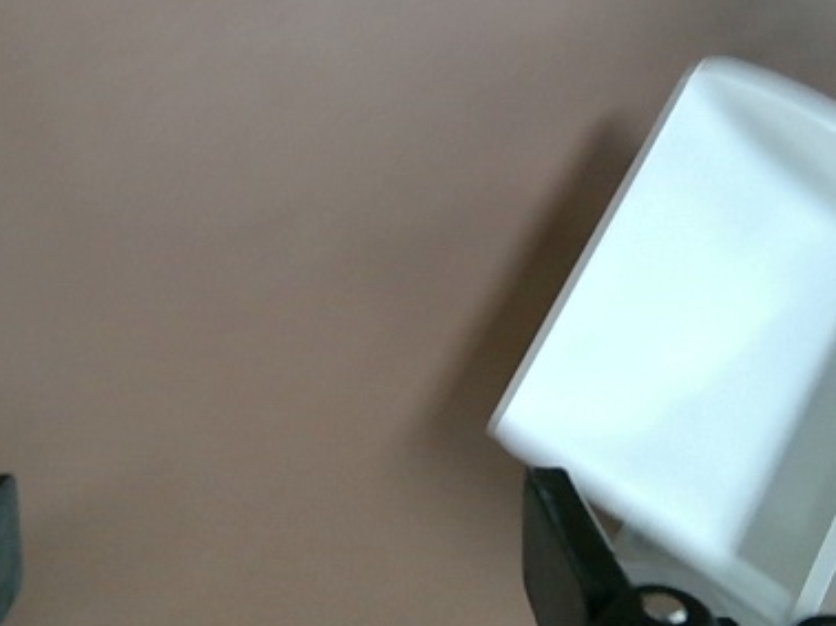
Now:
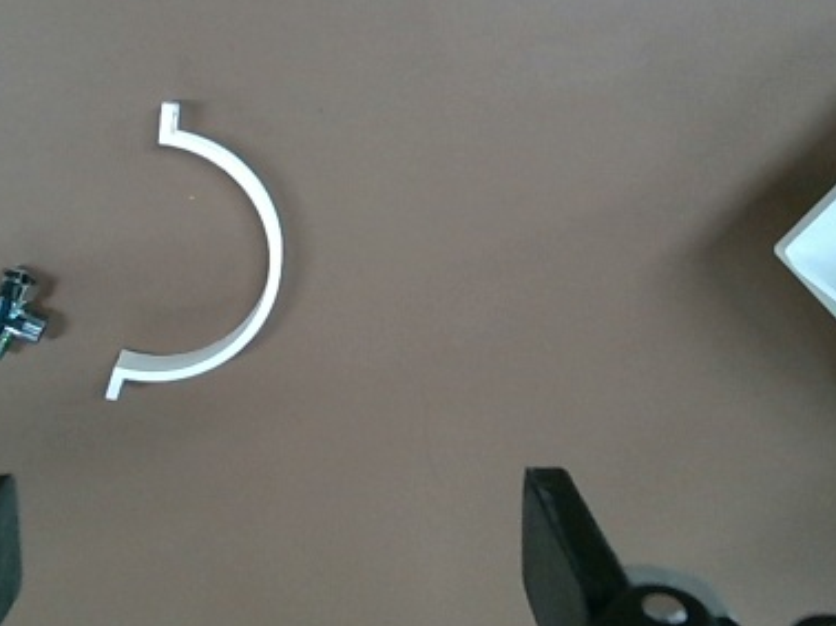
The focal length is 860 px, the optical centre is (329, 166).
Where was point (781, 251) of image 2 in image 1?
[497, 423]
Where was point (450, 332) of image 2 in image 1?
[187, 587]
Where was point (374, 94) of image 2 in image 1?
[48, 340]
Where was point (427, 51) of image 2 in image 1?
[101, 281]
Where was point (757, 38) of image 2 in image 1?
[435, 201]
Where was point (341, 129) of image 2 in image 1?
[16, 388]
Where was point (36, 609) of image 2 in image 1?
out of view
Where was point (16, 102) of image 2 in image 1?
out of view
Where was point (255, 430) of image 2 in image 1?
out of view
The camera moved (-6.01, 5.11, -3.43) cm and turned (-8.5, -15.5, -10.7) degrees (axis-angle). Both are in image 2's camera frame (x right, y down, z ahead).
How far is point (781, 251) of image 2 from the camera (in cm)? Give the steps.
In image 1: (497, 423)
Lens distortion: small
Corrected for the turn = (497, 423) rotated by (8.5, 15.5, 10.7) degrees = (702, 355)
Parallax in y = 355 − 251 = 104 px
Pixels from centre = 355 − 166 = 189 px
Depth = (focal length × move down − pixels from centre × move ahead) ÷ parallax = (860 × 5.11 − 189 × (-3.43)) ÷ 104 = (4394.6 − (-648.27)) ÷ 104 = 5042.87 ÷ 104 = 48.5 cm
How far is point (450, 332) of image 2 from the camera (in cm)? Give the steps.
In image 1: (187, 587)
Lens distortion: small
Corrected for the turn = (187, 587) rotated by (8.5, 15.5, 10.7) degrees = (363, 423)
Parallax in y = 423 − 332 = 91 px
Pixels from centre = 423 − 166 = 257 px
Depth = (focal length × move down − pixels from centre × move ahead) ÷ parallax = (860 × 5.11 − 257 × (-3.43)) ÷ 91 = (4394.6 − (-881.51)) ÷ 91 = 5276.11 ÷ 91 = 58.0 cm
